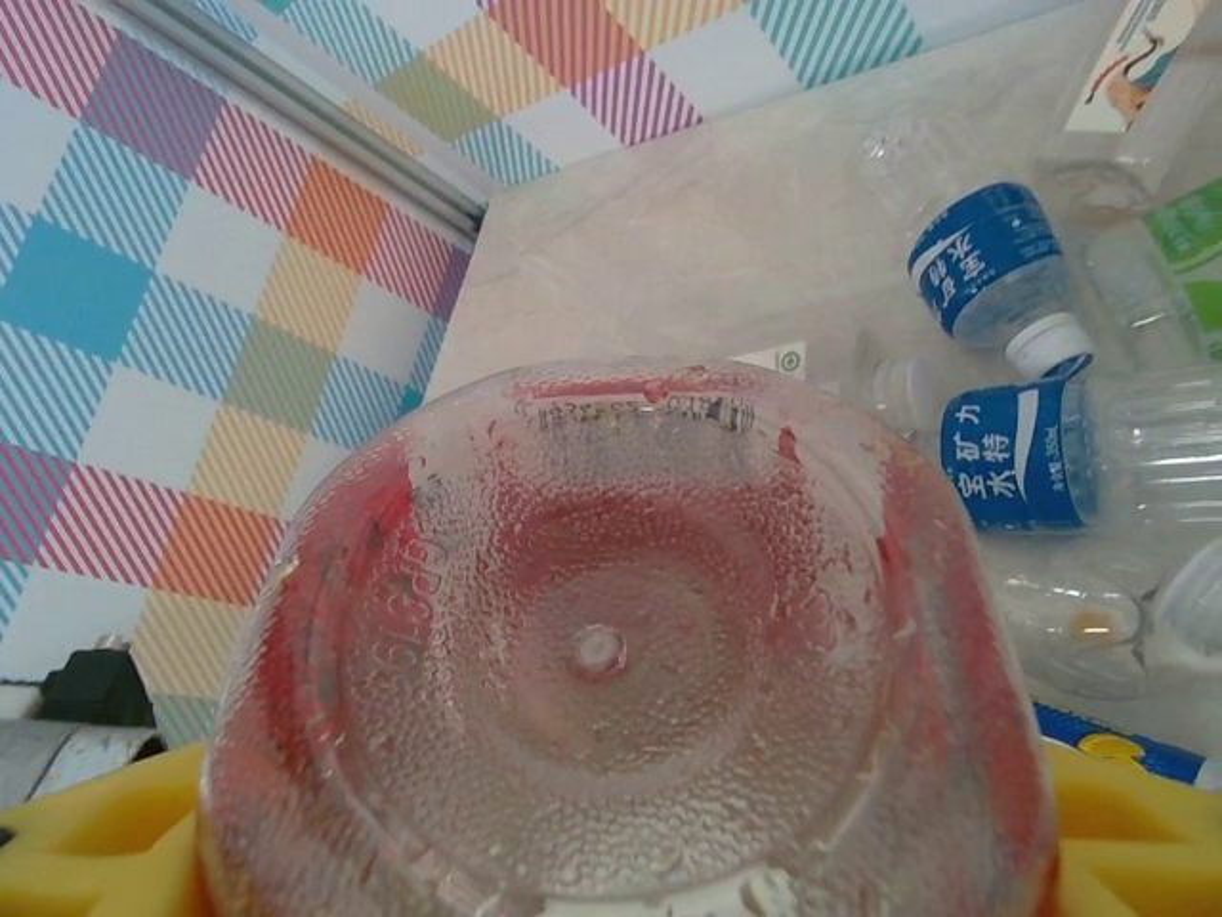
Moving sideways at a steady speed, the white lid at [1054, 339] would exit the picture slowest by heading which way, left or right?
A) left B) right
A
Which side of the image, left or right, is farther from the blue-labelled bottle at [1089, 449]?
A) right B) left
B
